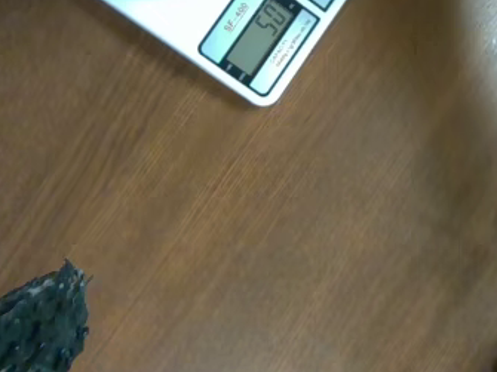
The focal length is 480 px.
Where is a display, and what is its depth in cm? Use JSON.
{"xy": [272, 21], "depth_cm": 32.5}
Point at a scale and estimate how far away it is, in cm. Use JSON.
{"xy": [242, 0], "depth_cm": 32.0}
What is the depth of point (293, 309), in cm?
33.7
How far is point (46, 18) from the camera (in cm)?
32.4
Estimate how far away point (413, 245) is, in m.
0.35
